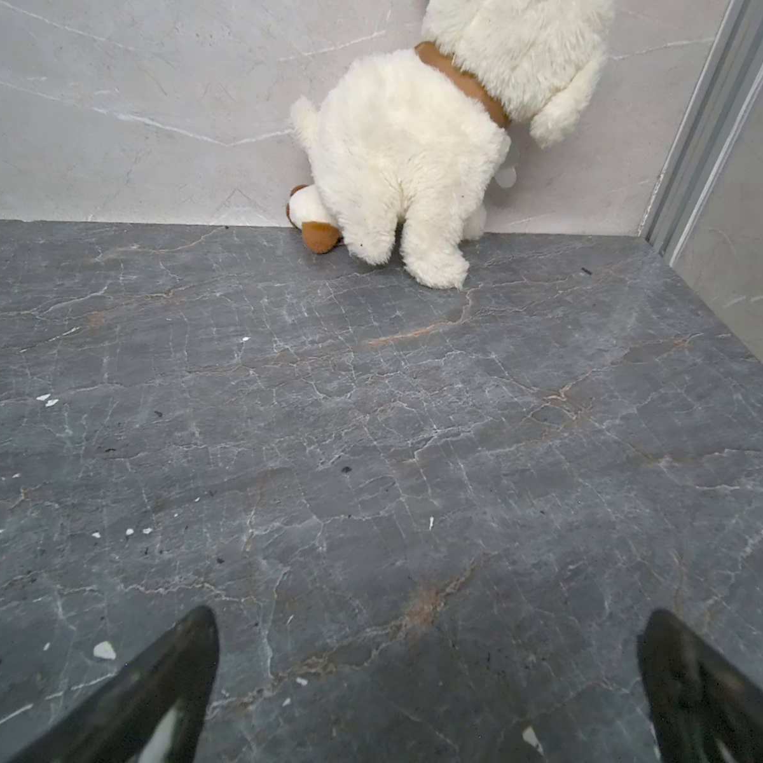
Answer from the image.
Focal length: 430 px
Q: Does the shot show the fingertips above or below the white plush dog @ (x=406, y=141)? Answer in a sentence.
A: In the shot, the fingertips are below the white plush dog @ (x=406, y=141).
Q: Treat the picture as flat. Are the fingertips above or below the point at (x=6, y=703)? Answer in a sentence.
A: In the picture, the fingertips are above the point at (x=6, y=703).
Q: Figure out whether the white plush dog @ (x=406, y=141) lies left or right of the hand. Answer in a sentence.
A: Horizontally, the white plush dog @ (x=406, y=141) is offset from the gripper to the left.
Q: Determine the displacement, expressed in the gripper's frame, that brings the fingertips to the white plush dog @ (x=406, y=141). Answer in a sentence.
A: The fingertips will meet the white plush dog @ (x=406, y=141) after a gripper-frame move of 0.024 m left, 0.095 m up and 0.266 m forward.
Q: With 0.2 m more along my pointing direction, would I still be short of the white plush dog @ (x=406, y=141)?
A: yep
